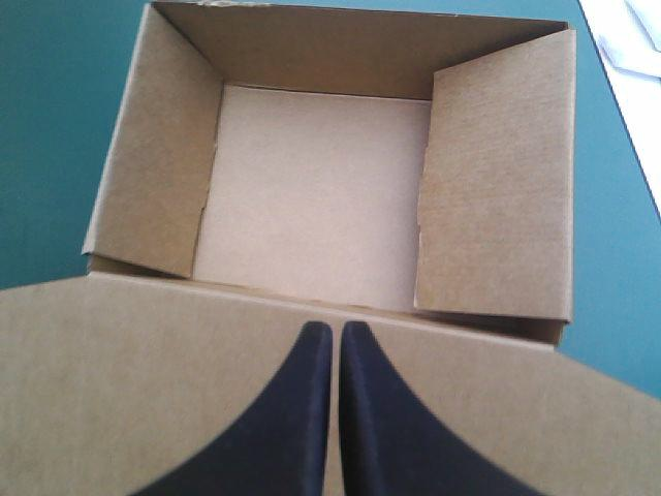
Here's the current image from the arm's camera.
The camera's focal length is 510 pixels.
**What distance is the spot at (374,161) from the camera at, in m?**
0.419 m from the camera.

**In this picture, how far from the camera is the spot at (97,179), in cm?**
Somewhere near 44.8 cm.

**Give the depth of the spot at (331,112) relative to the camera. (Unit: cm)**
Close to 43.6 cm.

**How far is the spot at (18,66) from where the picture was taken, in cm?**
Maybe 49.2 cm.

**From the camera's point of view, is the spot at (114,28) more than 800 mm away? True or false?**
False.

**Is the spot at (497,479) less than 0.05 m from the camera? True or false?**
False.

